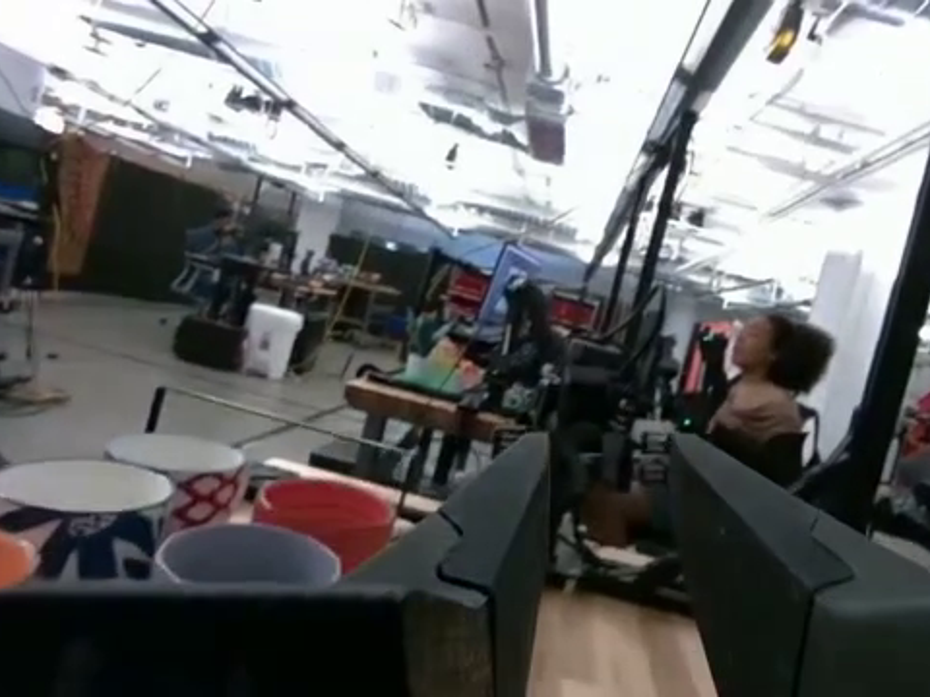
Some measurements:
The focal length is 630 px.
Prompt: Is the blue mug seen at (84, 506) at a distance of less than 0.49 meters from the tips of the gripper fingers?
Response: Yes.

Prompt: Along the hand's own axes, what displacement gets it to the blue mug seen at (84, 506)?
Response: Left by 0.249 meters / down by 0.122 meters / forward by 0.168 meters.

